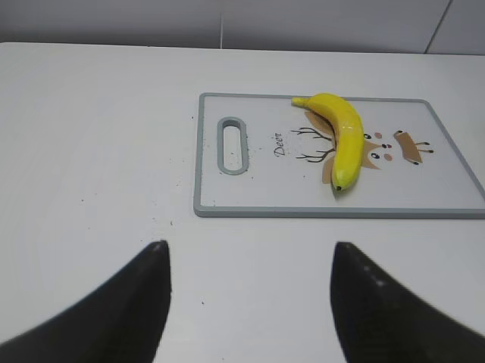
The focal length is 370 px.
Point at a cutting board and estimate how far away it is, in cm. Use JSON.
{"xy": [227, 206], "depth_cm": 42.7}
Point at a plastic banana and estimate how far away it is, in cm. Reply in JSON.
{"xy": [342, 141], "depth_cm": 47.2}
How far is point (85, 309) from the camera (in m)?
0.078
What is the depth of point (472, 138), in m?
0.547
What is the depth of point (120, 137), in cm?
49.0
